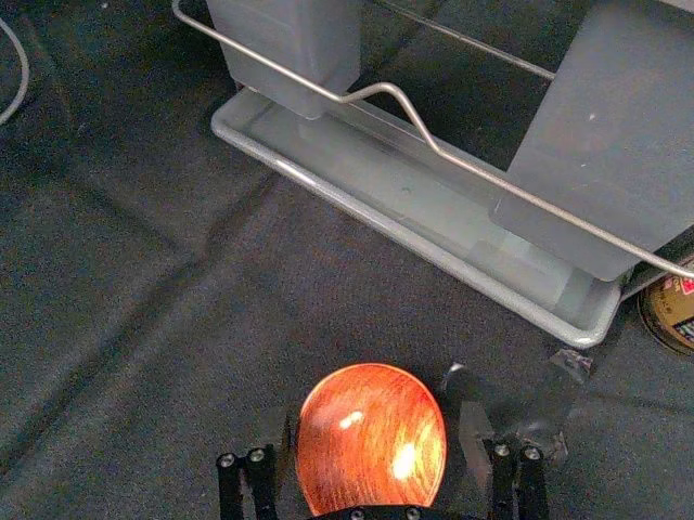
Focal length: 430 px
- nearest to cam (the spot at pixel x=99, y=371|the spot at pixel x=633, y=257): The spot at pixel x=633, y=257
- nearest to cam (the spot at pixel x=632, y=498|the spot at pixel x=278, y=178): The spot at pixel x=632, y=498
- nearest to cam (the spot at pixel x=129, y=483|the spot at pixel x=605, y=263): The spot at pixel x=605, y=263
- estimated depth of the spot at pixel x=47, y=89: 30 centimeters
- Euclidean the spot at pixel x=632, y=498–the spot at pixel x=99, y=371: 27 centimeters
